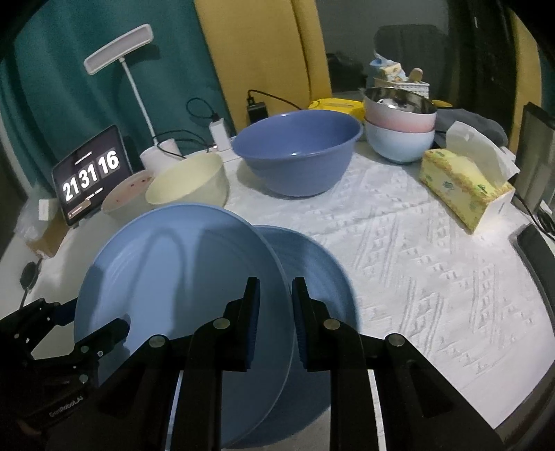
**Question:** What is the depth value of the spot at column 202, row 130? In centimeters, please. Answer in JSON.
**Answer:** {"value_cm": 45.1}

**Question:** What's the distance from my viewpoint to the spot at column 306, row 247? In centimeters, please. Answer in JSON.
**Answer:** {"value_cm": 18.0}

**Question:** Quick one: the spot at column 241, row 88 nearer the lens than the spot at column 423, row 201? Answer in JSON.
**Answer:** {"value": false}

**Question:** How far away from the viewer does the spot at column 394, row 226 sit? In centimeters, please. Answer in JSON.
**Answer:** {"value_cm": 21.1}

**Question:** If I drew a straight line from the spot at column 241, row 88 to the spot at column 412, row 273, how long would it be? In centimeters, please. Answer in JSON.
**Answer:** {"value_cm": 43.6}

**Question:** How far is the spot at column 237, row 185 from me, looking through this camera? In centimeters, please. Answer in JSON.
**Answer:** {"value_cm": 33.8}

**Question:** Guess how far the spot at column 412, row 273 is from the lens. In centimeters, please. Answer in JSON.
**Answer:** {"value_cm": 16.7}

